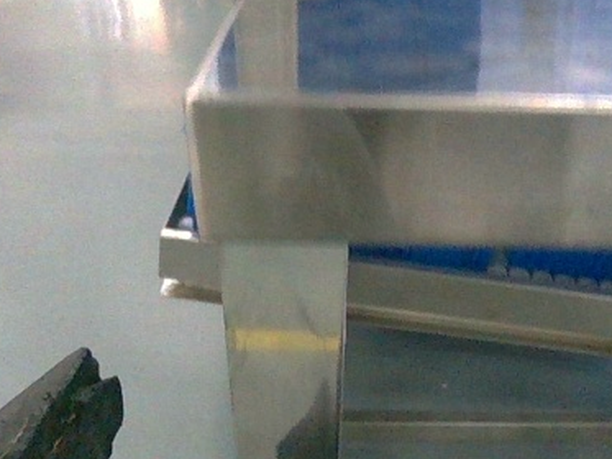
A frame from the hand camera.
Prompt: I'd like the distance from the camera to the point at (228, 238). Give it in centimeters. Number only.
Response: 19.6

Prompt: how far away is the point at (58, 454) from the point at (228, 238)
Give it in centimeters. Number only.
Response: 11.7

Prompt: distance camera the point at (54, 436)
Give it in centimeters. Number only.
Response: 8.2

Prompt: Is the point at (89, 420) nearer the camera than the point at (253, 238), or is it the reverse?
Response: point at (89, 420)

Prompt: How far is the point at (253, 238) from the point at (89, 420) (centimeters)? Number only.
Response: 10.9

